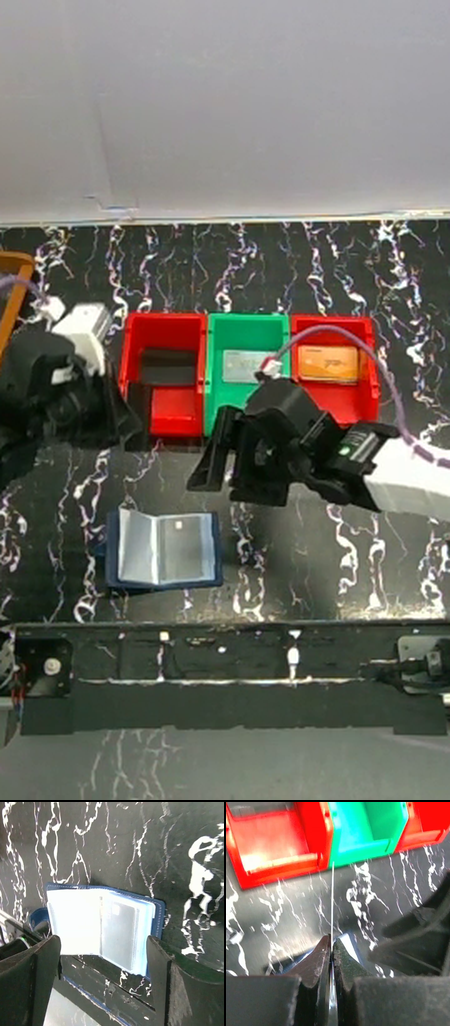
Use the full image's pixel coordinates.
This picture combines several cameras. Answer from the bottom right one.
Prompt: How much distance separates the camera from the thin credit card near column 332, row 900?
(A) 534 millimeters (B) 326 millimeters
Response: B

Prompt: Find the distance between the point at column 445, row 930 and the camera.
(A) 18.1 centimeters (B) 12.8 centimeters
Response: A

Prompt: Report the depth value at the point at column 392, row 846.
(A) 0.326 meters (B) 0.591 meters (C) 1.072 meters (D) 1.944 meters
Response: A

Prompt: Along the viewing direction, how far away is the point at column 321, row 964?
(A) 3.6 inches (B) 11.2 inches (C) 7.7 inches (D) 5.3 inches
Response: A

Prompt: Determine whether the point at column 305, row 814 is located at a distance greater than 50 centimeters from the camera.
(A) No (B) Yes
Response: A

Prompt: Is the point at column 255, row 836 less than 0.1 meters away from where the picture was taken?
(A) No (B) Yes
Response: A

